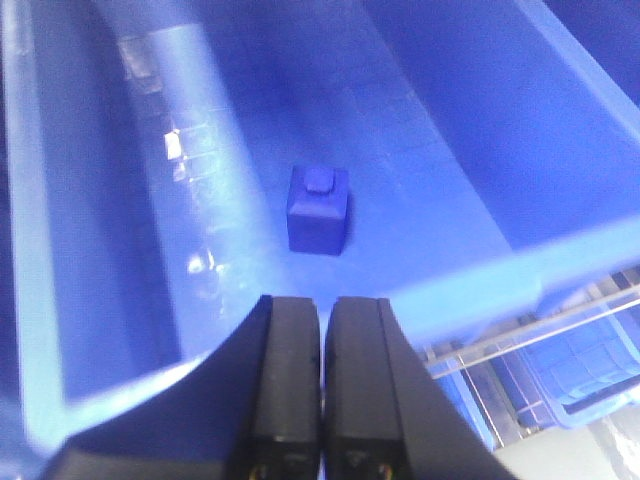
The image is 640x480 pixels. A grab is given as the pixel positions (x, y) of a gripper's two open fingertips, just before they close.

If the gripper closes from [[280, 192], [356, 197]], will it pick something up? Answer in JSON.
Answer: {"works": true}

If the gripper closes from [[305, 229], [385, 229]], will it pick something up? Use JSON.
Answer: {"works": false, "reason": "slips"}

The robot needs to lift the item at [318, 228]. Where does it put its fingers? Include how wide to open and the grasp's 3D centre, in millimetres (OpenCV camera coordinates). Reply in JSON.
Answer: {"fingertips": [[275, 196], [360, 205]], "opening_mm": 66, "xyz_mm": [7, -13, 381]}

